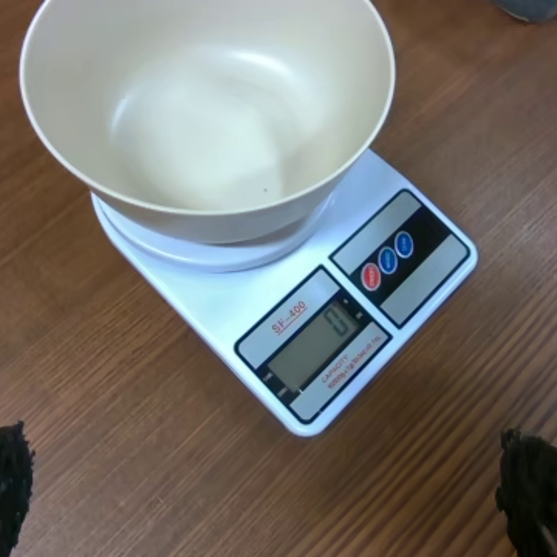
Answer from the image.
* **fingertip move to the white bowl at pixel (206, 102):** 3.9 centimetres to the left, 3.6 centimetres up, 23.5 centimetres forward
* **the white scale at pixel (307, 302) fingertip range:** 17.8 centimetres
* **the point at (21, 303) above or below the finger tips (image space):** above
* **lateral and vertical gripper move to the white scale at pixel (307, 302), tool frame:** 1.8 centimetres to the right, 5.8 centimetres down
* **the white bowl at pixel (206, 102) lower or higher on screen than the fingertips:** higher
